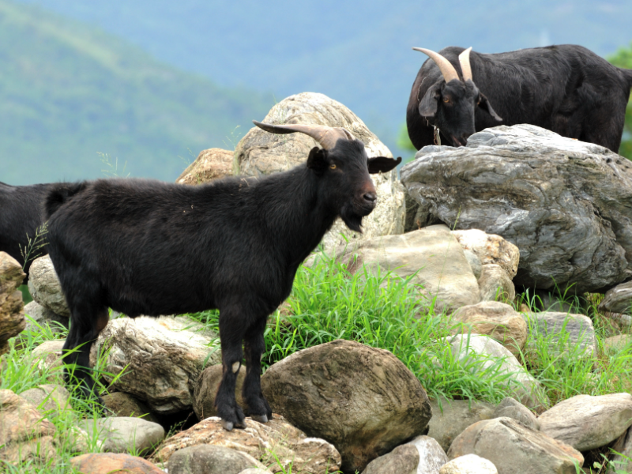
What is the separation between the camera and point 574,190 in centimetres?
1424

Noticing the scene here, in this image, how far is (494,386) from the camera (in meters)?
10.3

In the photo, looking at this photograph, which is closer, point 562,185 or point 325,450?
point 325,450

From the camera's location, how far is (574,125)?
19.7m

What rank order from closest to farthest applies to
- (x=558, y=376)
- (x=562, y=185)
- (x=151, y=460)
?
(x=151, y=460) → (x=558, y=376) → (x=562, y=185)

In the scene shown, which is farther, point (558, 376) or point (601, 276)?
point (601, 276)

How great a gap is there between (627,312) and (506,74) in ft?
17.7

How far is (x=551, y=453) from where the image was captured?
27.5 feet

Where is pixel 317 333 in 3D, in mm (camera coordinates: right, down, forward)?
(9, 706, 10297)

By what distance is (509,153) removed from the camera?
14.6 meters

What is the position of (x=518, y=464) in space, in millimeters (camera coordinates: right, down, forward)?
(1196, 1345, 8328)

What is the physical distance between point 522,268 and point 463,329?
136 inches

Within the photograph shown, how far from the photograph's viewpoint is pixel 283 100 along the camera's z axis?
1550cm

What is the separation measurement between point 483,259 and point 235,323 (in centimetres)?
528

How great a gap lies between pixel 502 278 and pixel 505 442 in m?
4.89

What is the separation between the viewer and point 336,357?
9.06m

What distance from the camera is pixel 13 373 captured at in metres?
8.80

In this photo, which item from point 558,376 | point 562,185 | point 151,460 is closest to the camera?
point 151,460

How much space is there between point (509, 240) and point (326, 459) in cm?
620

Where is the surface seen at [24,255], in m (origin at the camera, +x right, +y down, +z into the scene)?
(-2.91, 0.19, 14.09)

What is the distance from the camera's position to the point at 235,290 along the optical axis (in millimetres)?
8797

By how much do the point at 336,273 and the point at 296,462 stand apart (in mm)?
3673

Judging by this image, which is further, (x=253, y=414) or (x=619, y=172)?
(x=619, y=172)
